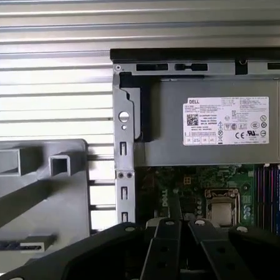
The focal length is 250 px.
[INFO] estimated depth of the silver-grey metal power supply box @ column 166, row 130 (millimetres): 221
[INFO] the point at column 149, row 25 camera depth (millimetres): 364
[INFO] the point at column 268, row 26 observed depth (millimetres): 347
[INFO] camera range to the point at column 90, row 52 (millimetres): 375
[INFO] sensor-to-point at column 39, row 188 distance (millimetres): 371
